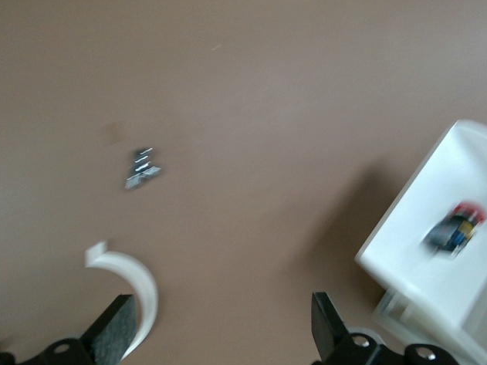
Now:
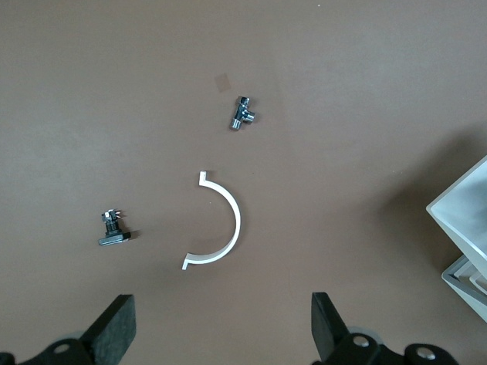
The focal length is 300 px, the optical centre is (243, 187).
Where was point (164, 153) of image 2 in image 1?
[38, 227]
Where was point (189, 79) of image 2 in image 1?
[67, 130]
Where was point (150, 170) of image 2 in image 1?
[20, 252]
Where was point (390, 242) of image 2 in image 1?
[323, 289]
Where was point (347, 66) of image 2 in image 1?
[254, 109]
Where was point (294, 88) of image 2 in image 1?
[200, 134]
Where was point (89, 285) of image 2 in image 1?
out of view
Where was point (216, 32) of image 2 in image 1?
[99, 74]
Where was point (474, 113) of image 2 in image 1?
[375, 147]
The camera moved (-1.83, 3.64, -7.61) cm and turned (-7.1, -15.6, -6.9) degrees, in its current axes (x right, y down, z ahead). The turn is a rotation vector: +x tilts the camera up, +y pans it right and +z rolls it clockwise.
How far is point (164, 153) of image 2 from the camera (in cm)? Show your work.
Match in image 1: (38, 227)
Lens distortion: small
Corrected for the turn = (38, 227) rotated by (7.1, 15.6, 6.9) degrees = (141, 170)
Disparity in x = 141 - 164 = -23 px
Pixels from centre = 141 - 243 = -102 px
Depth = (focal length × move right - pixels from centre × move ahead) / disparity = (300 × (-1.83) - (-102) × (-7.61)) / (-23) = (-549 - 776.22) / (-23) = -1325.22 / (-23) = 57.6 cm
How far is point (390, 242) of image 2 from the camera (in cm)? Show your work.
Match in image 1: (323, 289)
Lens distortion: small
Corrected for the turn = (323, 289) rotated by (7.1, 15.6, 6.9) degrees = (402, 272)
Disparity in y = 272 - 242 = 30 px
Pixels from centre = 272 - 187 = 85 px
Depth = (focal length × move down - pixels from centre × move ahead) / disparity = (300 × 3.64 - 85 × (-7.61)) / 30 = (1092 - (-646.85)) / 30 = 1738.85 / 30 = 58.0 cm
